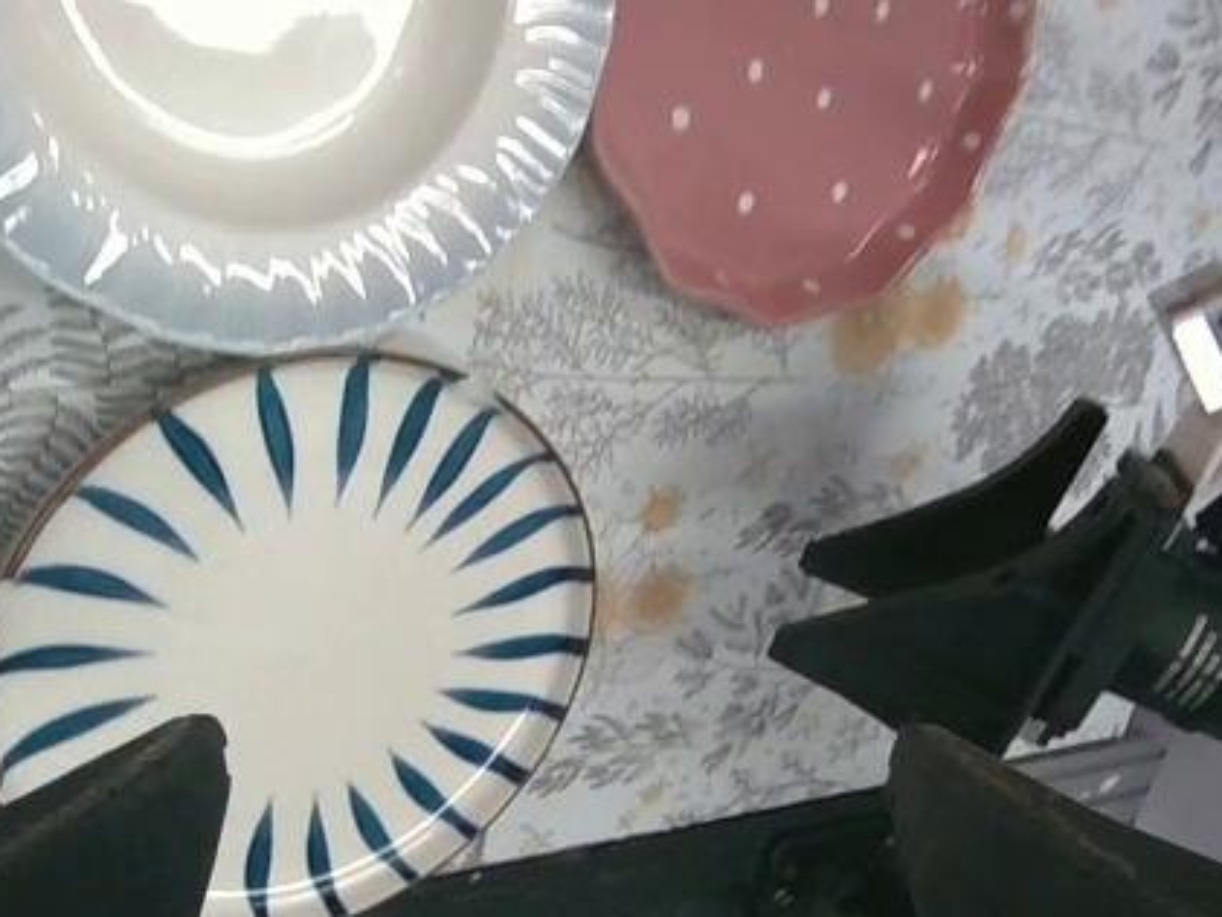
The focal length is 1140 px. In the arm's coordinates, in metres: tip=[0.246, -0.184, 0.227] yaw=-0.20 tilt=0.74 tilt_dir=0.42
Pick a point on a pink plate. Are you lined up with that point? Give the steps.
Pink plate: at (817, 62)
Going straight down, the gripper lands at: (94, 385)
Offset right in the image ≈ 0.242 m
Offset up in the image ≈ 0.075 m
Image right, in the arm's axes = (cos(yaw), sin(yaw)) = (cos(-0.20), sin(-0.20)) = (0.980, -0.199)
Image up, in the arm's axes = (-sin(yaw), cos(yaw)) = (0.199, 0.980)
Move = offset right × image right + offset up × image up = 0.242 × (0.980, -0.199) + 0.075 × (0.199, 0.980) = (0.252, 0.025) m
Goal = tip + move = (0.246, -0.184) + (0.252, 0.025) = (0.498, -0.159) m
Length of the move = √(0.252² + 0.025²) = 0.253 m
Lined up (within 0.02 m)? 0.253 ≥ 0.02, so no
